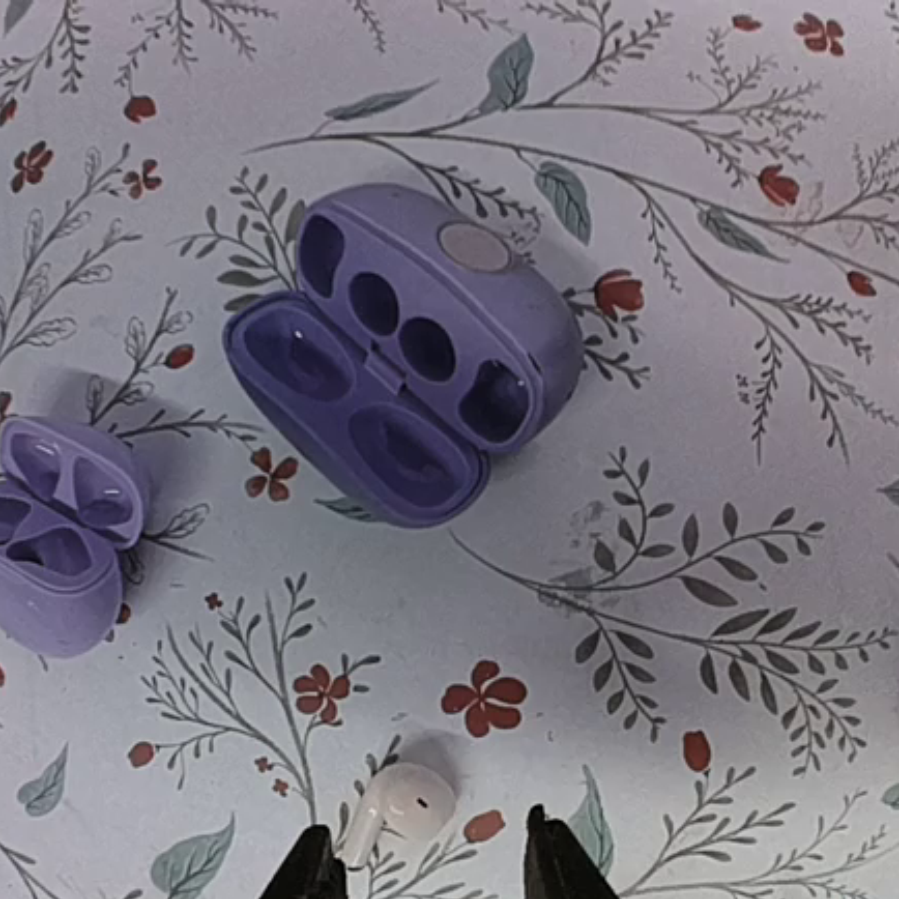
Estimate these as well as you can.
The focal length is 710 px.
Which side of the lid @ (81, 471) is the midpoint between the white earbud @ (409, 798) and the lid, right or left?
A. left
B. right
B
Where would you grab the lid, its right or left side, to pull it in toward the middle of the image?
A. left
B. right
B
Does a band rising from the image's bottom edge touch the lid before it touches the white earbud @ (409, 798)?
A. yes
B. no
B
